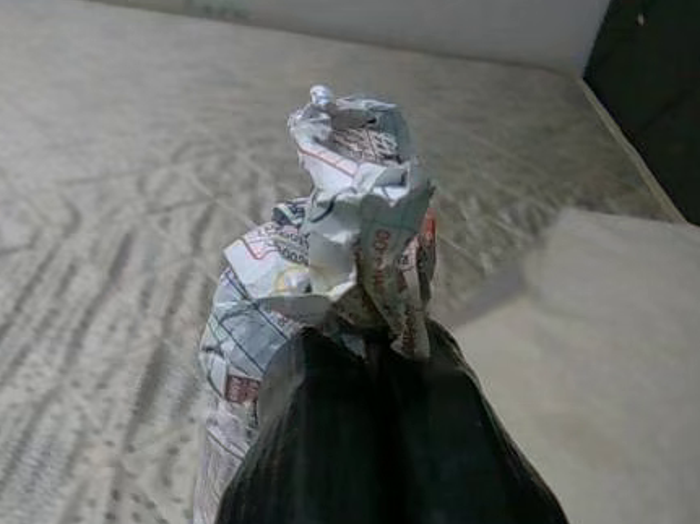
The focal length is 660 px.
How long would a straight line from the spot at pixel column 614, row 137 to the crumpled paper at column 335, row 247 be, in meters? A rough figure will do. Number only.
1.14
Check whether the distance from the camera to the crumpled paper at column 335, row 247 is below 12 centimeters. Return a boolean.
True
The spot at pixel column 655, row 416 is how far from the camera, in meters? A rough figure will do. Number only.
0.38
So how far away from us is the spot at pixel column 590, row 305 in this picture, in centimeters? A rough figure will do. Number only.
48
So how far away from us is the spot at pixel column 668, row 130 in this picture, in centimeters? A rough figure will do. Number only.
100
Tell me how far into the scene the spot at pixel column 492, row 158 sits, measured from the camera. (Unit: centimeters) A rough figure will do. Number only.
98
